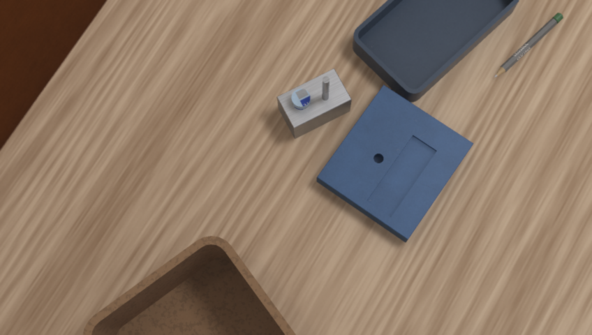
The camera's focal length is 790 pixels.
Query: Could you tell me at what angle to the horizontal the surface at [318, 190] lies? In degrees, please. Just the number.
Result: 0
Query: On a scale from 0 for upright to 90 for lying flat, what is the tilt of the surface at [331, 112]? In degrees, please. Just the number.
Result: 1
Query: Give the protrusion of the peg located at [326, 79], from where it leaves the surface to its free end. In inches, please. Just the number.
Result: 1.9
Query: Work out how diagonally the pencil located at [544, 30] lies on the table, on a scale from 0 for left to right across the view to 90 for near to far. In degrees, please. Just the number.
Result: 43
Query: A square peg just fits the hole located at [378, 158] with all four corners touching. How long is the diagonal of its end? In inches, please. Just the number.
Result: 0.4
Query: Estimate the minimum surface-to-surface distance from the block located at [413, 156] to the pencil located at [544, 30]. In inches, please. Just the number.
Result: 3.0
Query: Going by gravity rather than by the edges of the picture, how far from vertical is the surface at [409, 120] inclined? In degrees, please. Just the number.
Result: 90
